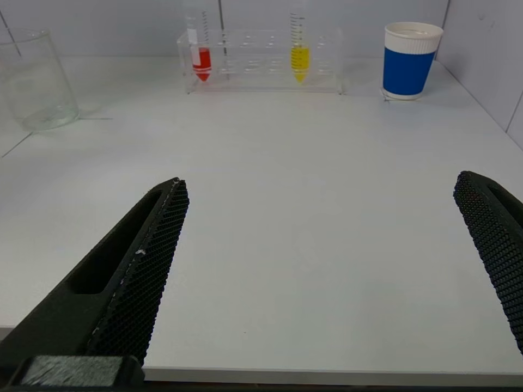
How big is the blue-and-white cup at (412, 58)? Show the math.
Physical size ≈ 10.9 cm
Endpoints: (411, 99), (414, 22)
Size in the image = √((414 − 411)² + (99 − 22)²) = 77 px
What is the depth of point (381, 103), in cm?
50.9
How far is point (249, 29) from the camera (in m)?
0.65
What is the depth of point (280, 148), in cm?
41.1
